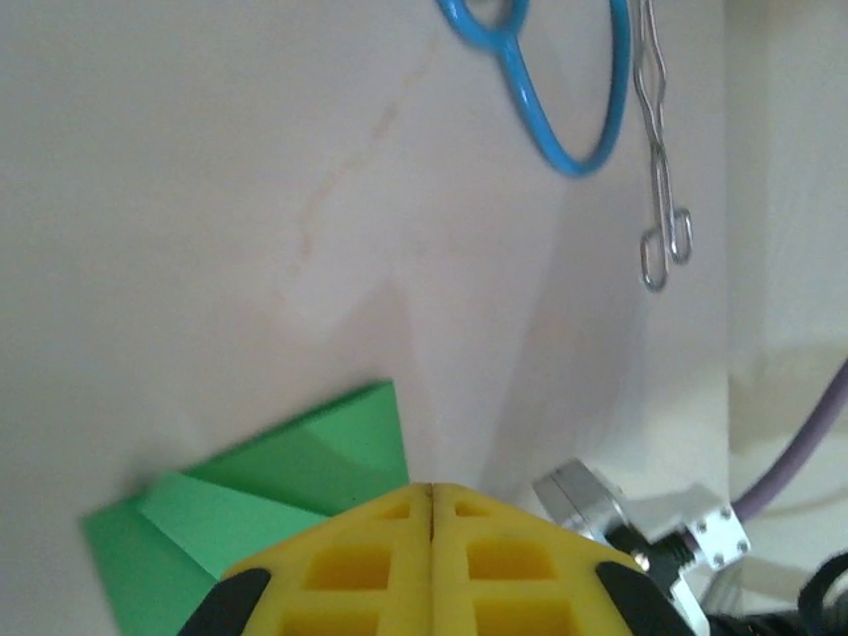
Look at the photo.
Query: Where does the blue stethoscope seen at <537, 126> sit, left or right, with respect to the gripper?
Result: right
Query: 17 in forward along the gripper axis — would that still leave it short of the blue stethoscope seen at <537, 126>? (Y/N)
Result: N
